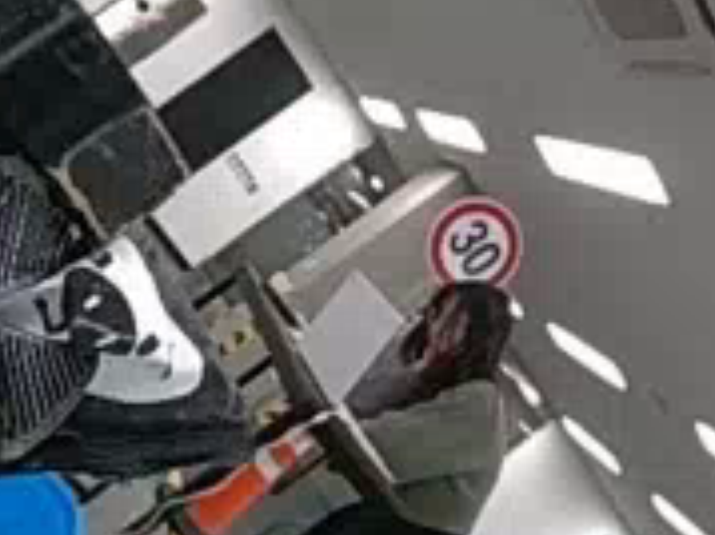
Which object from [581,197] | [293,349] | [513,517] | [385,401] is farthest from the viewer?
[513,517]

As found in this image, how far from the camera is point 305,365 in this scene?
1.926 metres

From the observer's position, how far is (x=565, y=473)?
24.163 ft

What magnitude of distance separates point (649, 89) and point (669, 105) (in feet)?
0.396

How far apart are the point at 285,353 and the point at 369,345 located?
8.13 inches

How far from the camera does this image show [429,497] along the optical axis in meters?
2.167

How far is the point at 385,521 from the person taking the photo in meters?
2.174

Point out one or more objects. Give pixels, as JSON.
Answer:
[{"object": "black package", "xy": [157, 421]}]

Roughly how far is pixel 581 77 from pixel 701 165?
736 mm

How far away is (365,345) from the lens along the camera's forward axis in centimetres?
193.3

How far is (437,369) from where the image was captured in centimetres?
226.0

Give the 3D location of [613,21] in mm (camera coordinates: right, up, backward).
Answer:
(1028, 987, -3512)

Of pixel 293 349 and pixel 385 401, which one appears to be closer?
pixel 293 349

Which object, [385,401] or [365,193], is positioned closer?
[385,401]

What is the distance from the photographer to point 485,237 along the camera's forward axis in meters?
4.083

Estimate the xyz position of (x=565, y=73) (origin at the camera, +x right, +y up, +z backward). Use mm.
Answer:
(981, 914, -4127)

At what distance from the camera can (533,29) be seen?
4.126 m

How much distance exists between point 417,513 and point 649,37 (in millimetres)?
2155
